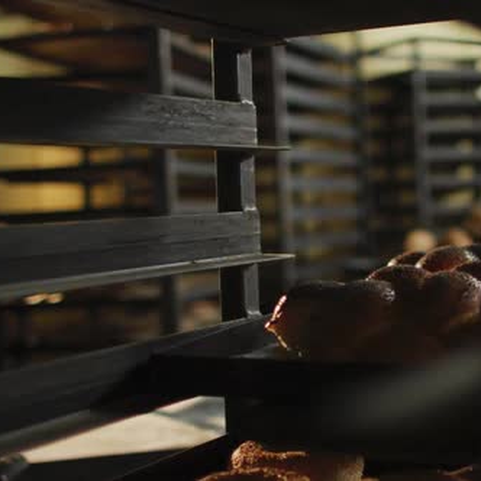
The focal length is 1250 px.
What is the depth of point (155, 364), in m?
1.13
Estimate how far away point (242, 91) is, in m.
1.33
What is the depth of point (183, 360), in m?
1.12
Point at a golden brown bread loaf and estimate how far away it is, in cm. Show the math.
Position in the image: (331, 316)
Edge pixels: (267, 329), (393, 300)
Span in pixels = sqrt((393 - 267)^2 + (329 - 300)^2) = 129 px
Actual span ≈ 12.0 cm
Depth = focal length * actual span / span in pixels = 1250 * 12.0 / 129 = 116.3 cm
